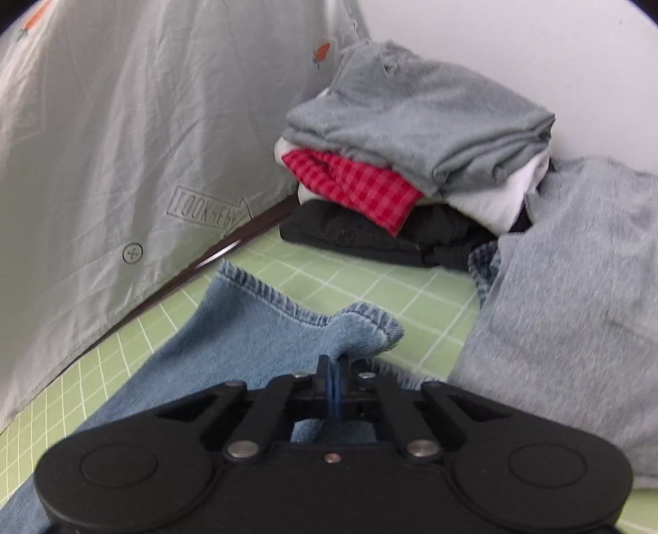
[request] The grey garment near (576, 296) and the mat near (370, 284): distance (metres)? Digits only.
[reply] 0.193
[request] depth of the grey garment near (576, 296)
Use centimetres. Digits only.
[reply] 14.8
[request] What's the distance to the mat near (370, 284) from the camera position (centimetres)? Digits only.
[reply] 30.3
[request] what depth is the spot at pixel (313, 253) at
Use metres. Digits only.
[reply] 0.374
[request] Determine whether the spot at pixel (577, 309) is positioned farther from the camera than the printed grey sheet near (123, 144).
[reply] no
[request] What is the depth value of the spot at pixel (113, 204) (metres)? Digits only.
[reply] 0.286
